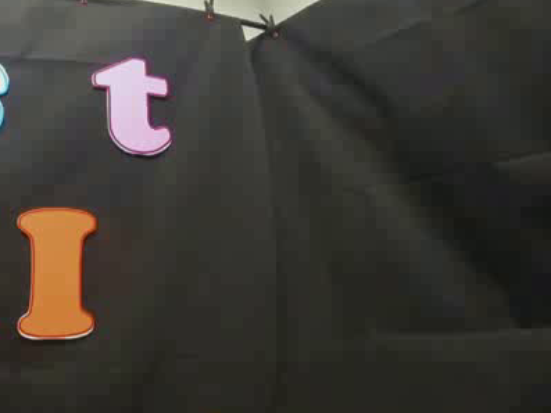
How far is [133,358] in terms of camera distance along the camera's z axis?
90.1cm

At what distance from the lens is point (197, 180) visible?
43.13 inches

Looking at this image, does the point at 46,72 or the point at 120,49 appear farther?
the point at 120,49

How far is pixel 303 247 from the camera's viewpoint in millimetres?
1149

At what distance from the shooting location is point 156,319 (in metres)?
0.950

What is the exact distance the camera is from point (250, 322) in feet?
3.595

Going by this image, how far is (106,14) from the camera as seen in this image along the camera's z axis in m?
1.066

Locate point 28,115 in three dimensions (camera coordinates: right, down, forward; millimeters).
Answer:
(-531, -249, 874)

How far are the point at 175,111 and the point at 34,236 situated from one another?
51.7 centimetres

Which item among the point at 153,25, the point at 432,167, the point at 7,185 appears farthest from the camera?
the point at 153,25

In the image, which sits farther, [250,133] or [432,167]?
[250,133]

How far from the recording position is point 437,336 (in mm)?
898

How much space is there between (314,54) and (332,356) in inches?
35.15

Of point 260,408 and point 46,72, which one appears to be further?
point 260,408

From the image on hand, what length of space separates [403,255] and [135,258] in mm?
613

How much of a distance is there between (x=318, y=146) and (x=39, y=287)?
78.5cm

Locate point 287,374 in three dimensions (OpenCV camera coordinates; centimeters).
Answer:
(6.2, 48.4, 109.4)

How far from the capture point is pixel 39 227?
0.837 metres

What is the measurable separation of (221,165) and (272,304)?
0.426 meters

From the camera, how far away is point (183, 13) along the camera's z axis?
4.003 ft

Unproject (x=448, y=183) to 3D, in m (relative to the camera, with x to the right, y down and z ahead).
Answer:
(0.399, -0.065, 0.937)

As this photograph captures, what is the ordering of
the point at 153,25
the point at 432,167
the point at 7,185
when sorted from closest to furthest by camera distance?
the point at 7,185 < the point at 432,167 < the point at 153,25

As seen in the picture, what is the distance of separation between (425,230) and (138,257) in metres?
0.658
